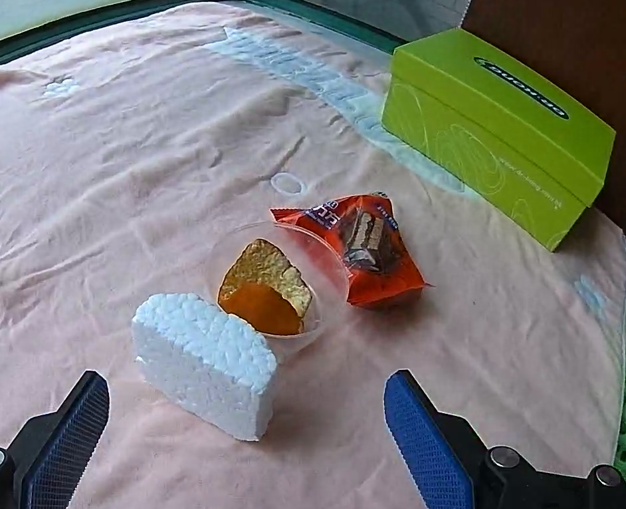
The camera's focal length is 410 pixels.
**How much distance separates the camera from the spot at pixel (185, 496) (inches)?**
5.9

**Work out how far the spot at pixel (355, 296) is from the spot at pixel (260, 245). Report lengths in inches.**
2.2

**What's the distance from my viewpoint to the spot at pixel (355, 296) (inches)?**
8.2

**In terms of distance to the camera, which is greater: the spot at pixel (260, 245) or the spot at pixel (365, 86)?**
spot at pixel (365, 86)

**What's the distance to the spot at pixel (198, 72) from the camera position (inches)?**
15.6

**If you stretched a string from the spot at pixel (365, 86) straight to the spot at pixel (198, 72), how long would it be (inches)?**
7.4

